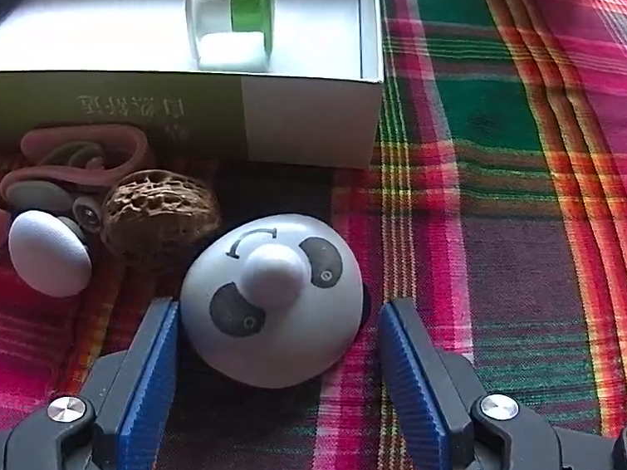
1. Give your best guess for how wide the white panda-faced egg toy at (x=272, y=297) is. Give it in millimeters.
42 mm
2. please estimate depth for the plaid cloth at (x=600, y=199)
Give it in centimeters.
14.8 cm
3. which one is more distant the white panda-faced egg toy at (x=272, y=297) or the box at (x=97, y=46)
The box
